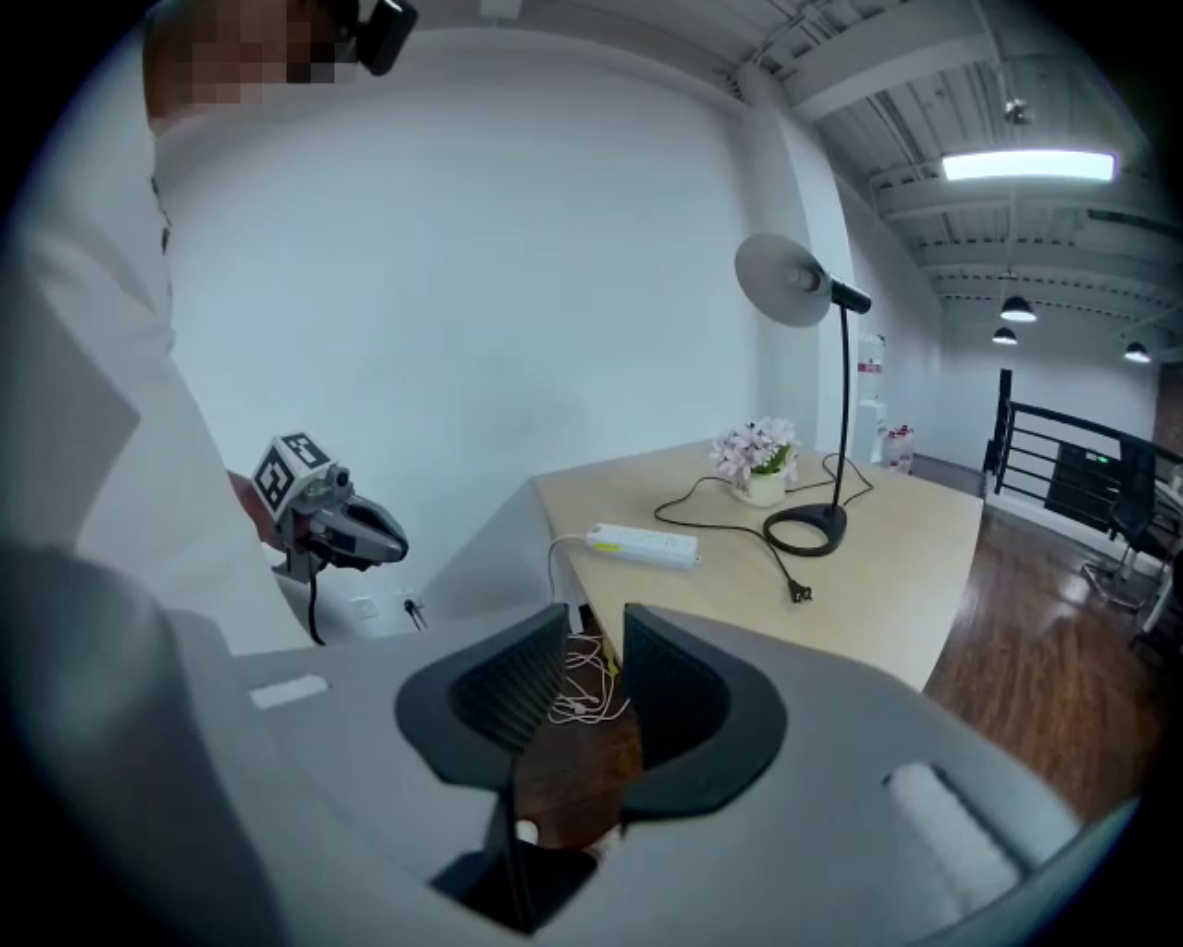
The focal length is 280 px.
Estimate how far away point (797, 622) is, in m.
0.294
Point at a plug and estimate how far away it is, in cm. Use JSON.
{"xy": [799, 594], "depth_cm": 32.1}
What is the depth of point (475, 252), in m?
0.718
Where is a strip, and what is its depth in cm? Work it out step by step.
Position in the image: (642, 542)
Opposite edges: (585, 535), (698, 554)
Size in the image = sqrt((698 - 585)^2 + (554 - 535)^2) = 115 px
Physical size ≈ 20.2 cm
Depth = focal length * physical size / size in the image = 280 * 20.2 / 115 = 49.2 cm
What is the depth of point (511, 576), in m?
1.024
